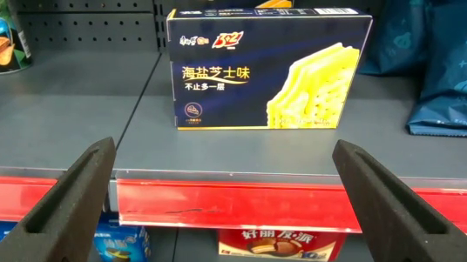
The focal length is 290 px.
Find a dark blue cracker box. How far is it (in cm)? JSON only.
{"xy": [264, 61], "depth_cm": 26.1}
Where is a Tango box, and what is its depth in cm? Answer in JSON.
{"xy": [310, 246], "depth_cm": 60.2}
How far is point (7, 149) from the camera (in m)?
0.270
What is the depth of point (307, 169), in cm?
24.6
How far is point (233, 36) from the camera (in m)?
0.250
